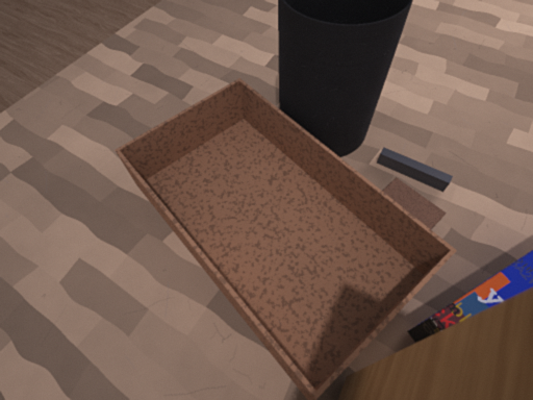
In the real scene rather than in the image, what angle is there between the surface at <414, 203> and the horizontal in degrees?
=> 0°
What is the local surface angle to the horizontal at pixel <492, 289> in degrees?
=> 0°
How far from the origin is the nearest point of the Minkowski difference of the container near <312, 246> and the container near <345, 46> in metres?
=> 0.009 m
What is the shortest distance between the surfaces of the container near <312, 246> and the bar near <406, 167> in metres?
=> 0.063 m
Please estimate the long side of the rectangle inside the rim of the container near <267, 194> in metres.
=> 0.250 m
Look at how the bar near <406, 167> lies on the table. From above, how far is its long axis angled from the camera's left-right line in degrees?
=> 32°
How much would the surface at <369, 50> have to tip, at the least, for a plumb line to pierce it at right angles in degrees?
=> 89°
